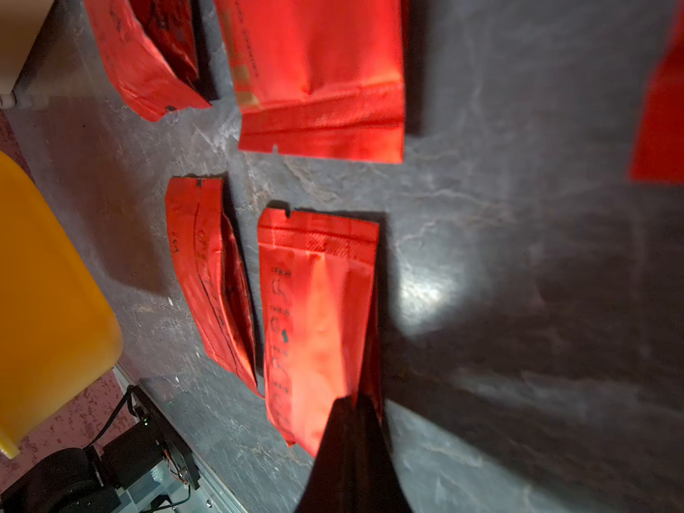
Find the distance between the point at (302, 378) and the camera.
approx. 106 mm
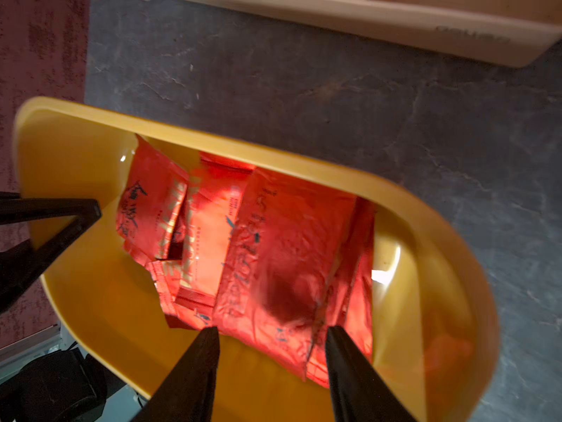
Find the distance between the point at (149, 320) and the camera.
approx. 188 mm
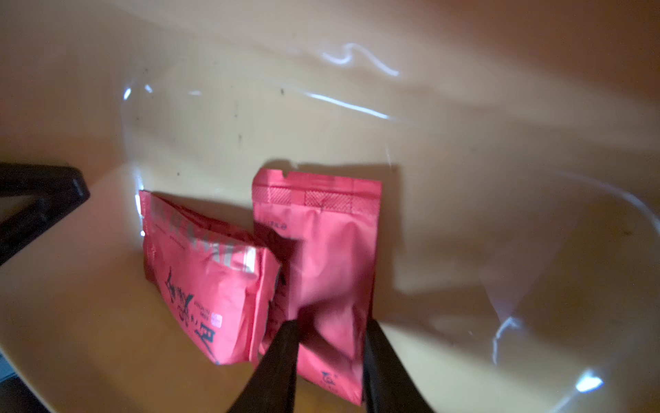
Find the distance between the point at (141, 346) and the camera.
approx. 121 mm
